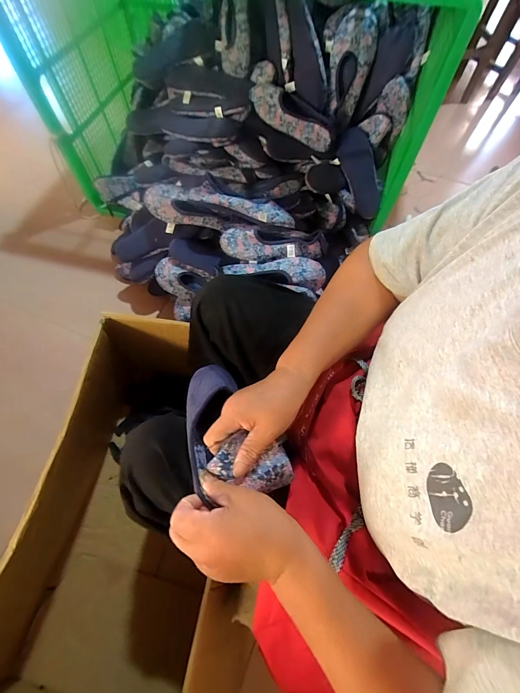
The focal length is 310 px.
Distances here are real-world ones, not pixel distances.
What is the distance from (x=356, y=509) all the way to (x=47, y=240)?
4.247 feet

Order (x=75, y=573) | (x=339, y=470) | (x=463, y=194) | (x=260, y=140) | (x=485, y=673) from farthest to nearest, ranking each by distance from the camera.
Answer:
(x=260, y=140), (x=75, y=573), (x=339, y=470), (x=463, y=194), (x=485, y=673)

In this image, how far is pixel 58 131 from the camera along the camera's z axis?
988 mm

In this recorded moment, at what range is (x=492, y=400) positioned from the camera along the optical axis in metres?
0.199

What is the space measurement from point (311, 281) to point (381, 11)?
2.267 ft

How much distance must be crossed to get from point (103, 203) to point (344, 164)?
0.851 meters

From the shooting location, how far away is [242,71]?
940 mm

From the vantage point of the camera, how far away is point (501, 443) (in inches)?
7.49

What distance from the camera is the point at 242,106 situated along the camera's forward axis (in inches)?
35.31

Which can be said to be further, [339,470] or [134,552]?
[134,552]

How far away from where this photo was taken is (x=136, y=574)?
705mm

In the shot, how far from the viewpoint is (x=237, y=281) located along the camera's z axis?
522mm

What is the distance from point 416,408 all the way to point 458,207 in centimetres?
20.1

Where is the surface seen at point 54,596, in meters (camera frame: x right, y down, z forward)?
(-0.446, 0.543, 0.682)

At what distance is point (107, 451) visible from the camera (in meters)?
0.814

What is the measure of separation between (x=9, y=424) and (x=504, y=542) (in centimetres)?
108.7

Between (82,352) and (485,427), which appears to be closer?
(485,427)

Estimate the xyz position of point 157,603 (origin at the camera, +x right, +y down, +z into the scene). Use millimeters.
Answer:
(-221, 557, 681)

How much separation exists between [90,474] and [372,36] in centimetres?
132.2

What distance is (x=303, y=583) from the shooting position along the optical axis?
266mm

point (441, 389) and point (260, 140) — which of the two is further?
point (260, 140)

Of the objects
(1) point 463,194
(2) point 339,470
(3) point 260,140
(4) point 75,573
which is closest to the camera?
(1) point 463,194

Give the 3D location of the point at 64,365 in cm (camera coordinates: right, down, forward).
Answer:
(-61.2, 5.9, 98.2)
